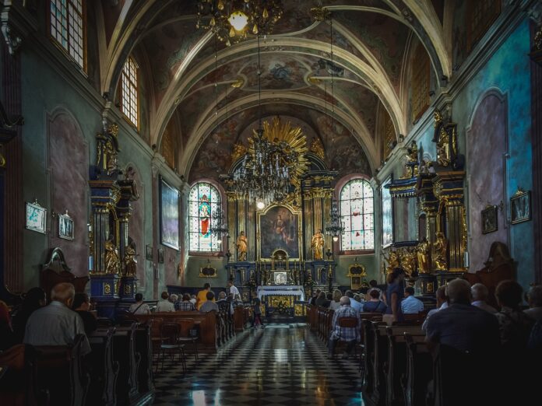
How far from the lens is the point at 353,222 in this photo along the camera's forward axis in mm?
30047

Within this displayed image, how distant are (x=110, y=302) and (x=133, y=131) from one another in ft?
21.5

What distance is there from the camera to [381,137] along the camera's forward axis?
1075 inches

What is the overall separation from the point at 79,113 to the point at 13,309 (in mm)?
6244

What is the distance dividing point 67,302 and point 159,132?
56.5 feet

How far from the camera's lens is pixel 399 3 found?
17.1 metres

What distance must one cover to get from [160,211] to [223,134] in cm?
764

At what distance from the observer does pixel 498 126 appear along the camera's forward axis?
1276cm

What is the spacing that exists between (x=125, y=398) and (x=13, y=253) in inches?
181

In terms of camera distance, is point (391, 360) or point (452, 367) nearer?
point (452, 367)

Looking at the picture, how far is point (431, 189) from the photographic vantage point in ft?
53.7

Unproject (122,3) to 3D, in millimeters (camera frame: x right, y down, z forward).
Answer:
(-3902, -5254, 16609)

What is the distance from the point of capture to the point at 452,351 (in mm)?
4629

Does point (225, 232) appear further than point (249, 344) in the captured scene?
Yes

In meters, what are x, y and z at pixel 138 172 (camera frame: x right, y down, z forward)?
(-4.34, -1.01, 20.66)

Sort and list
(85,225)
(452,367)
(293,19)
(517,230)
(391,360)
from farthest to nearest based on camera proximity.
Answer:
(293,19) > (85,225) > (517,230) > (391,360) > (452,367)

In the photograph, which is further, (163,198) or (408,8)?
(163,198)

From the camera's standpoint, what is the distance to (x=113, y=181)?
1584cm

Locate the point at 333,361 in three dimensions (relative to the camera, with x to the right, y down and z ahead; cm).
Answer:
(119, 301, 1198)

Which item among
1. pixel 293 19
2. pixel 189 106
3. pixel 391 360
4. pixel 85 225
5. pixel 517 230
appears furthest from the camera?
pixel 189 106

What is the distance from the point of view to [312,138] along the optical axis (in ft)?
101

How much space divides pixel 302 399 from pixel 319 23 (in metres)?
15.5

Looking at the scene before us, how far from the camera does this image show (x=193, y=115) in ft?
90.4
